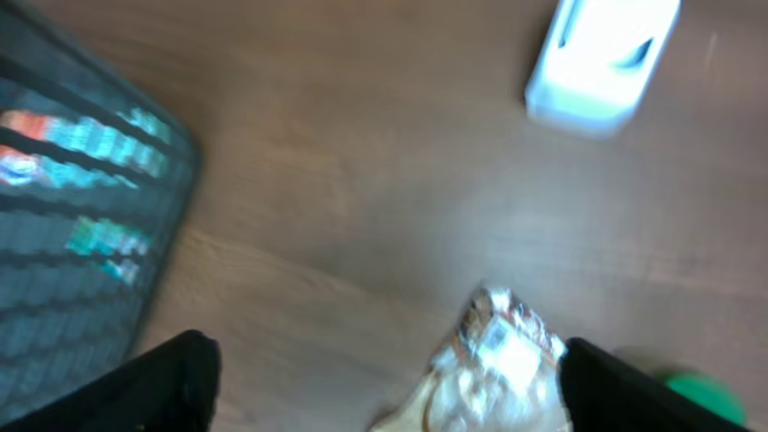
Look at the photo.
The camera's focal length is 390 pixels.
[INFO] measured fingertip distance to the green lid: 31.4 cm
